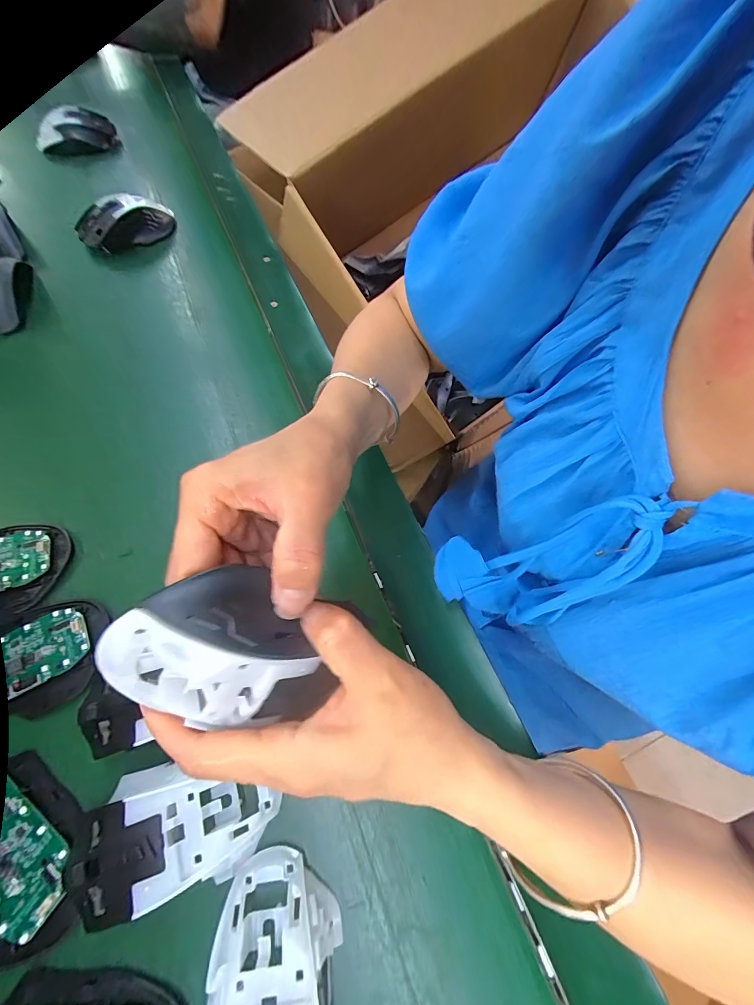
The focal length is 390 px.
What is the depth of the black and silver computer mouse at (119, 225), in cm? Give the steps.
Endpoints: (78, 238), (174, 213)
Actual size ≈ 12.5 cm
Size in pixels = sqrt((174 - 78)^2 + (238 - 213)^2) = 99 px
Depth = focal length * actual size / size in pixels = 390 * 12.5 / 99 = 49.2 cm
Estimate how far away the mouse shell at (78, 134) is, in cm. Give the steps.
Endpoints: (36, 137), (119, 138)
Actual size ≈ 12.9 cm
Size in pixels = sqrt((119 - 36)^2 + (138 - 137)^2) = 83 px
Depth = focal length * actual size / size in pixels = 390 * 12.9 / 83 = 60.6 cm
